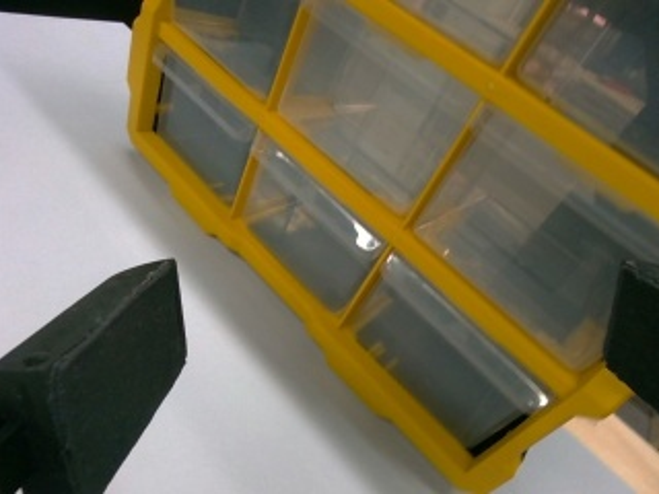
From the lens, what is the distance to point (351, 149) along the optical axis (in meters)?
0.27

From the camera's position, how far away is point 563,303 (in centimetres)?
20.7

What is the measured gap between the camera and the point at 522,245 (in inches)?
8.39

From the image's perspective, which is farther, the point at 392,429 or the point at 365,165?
the point at 392,429

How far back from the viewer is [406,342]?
276 mm

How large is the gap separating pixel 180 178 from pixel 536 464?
0.35 metres

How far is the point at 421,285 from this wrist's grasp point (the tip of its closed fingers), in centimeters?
14.5

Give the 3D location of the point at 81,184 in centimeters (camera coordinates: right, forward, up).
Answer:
(-19.0, 35.4, 4.8)

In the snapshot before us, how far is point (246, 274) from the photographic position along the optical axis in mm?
348

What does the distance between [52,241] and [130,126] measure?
130mm

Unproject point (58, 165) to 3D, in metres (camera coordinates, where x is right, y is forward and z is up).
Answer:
(-0.211, 0.359, 0.064)

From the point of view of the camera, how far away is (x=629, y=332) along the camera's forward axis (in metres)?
0.08

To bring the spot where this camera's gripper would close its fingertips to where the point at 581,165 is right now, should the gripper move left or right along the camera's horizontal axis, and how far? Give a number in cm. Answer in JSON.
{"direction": "right", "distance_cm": 9.1}

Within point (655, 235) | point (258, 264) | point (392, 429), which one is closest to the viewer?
point (655, 235)

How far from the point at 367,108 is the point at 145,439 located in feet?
0.70

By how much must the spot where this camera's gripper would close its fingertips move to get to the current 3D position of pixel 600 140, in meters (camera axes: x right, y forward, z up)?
(0.098, 0.068, 0.051)

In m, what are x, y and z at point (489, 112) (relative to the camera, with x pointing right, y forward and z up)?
(0.074, 0.203, 0.063)

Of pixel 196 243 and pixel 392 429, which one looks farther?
pixel 196 243

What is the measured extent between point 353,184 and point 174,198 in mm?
181

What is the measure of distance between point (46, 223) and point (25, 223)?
0.038 feet

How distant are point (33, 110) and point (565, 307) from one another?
438 mm

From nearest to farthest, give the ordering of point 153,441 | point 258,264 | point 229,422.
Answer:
point 153,441, point 229,422, point 258,264

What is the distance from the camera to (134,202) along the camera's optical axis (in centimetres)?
36.0

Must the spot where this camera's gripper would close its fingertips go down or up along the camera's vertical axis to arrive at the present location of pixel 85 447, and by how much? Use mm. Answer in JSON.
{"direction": "down", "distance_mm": 22}

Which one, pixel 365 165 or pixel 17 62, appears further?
pixel 17 62

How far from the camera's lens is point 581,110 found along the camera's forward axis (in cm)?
18.2

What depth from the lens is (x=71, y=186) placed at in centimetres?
34.7
